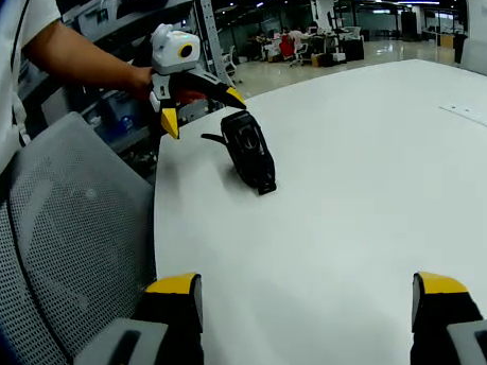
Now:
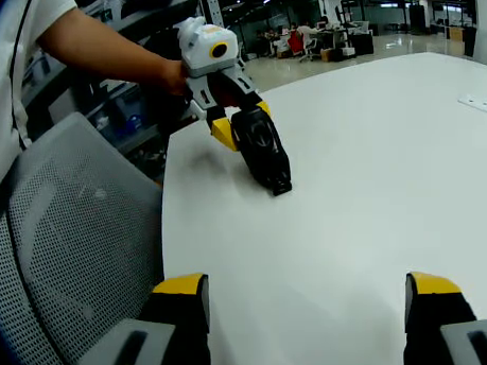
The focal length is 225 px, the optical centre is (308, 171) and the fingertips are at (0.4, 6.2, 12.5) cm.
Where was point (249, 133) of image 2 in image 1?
[238, 135]
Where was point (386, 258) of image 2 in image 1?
[372, 259]
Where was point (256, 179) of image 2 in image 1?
[243, 180]
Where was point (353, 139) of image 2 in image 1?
[337, 143]
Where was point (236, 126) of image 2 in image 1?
[225, 129]
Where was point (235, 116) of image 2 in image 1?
[224, 119]
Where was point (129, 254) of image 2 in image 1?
[123, 250]
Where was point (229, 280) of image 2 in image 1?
[221, 279]
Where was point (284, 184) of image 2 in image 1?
[269, 184]
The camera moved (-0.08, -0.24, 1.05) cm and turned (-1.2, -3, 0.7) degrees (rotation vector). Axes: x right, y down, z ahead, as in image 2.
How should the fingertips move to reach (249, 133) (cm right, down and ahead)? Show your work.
Same point in image 1: (238, 135)
Lens distortion: small
Corrected for the turn = (238, 135) rotated by (1.2, 3, -0.7) degrees = (250, 131)
Shift in y = 131 - 133 = -2 px, too small to triangulate
Depth by eye ≈ 24.3 cm
Right of the camera ≈ -6.5 cm
Down from the camera ≈ -4.3 cm
From the fingertips = (right, down, depth) - fingertips = (-6.5, -4.3, 24.3) - (0.4, 6.2, 12.5) = (-6.9, -10.5, 11.8) cm
Between the fingers? no
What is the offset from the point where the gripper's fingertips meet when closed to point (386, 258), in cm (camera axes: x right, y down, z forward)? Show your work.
Same point in image 1: (372, 259)
Lens distortion: too large to triangulate
Depth by eye ≈ 17.0 cm
Right of the camera ≈ 6.6 cm
Down from the camera ≈ 7.3 cm
From the fingertips = (right, down, depth) - fingertips = (6.6, 7.3, 17.0) - (0.4, 6.2, 12.5) = (6.2, 1.1, 4.5) cm
Between the fingers? no
